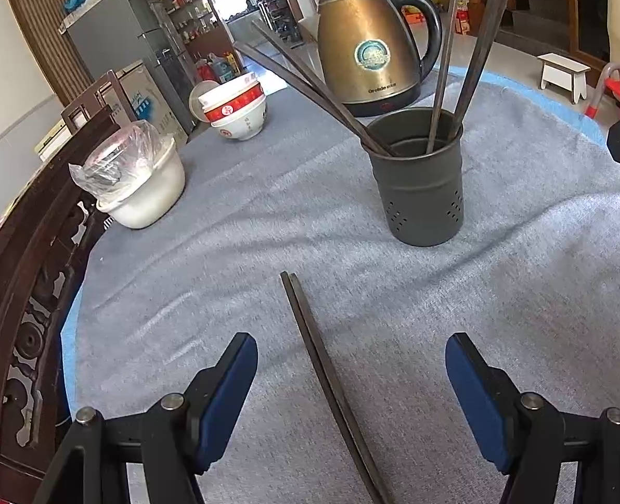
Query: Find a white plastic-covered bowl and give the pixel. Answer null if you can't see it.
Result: (141, 175)
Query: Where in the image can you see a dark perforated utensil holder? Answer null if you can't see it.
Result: (416, 180)
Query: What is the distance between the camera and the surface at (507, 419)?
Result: 5.9 centimeters
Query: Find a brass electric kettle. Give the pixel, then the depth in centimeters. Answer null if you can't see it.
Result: (376, 45), 38.2 centimeters
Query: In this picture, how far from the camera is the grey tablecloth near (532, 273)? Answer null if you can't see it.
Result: 21.4 centimeters
